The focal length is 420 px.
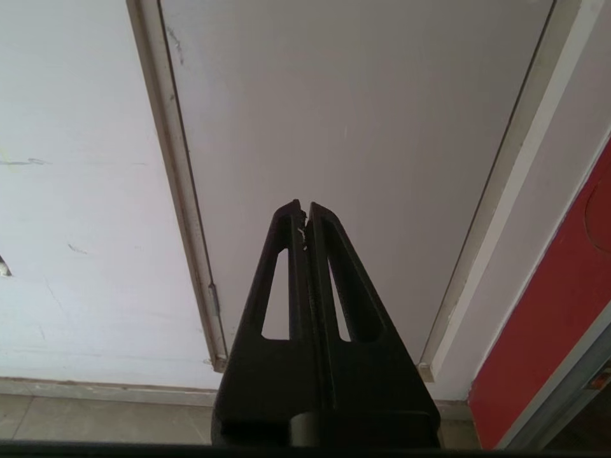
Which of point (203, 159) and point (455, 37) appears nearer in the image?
point (455, 37)

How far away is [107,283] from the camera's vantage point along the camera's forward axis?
2.812 ft

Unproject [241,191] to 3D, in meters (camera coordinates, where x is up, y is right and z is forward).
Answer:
(0.068, -0.115, 0.735)

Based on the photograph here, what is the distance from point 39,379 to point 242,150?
1.000 meters

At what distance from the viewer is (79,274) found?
840mm

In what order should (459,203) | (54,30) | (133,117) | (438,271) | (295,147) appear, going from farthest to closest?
1. (438,271)
2. (459,203)
3. (295,147)
4. (133,117)
5. (54,30)

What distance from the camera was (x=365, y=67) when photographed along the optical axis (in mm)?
594

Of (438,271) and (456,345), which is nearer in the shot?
(438,271)

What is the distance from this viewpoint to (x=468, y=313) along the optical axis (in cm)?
89.4

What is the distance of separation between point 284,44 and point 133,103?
0.235 m

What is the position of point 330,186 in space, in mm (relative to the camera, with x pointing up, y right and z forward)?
(73, 40, 727)

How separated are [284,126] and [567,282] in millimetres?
518

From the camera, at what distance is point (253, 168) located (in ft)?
2.311

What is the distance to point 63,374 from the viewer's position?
44.04 inches

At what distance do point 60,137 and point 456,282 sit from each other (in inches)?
30.85

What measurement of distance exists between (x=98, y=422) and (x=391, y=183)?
105.6 cm

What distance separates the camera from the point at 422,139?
2.192 feet

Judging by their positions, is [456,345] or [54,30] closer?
[54,30]

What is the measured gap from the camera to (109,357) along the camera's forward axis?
3.443 ft

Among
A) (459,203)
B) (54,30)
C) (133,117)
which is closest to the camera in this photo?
(54,30)

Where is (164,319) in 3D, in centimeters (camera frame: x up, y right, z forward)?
(-21.0, -32.8, 93.7)

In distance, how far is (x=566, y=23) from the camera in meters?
0.558

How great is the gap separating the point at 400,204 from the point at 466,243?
0.164 meters
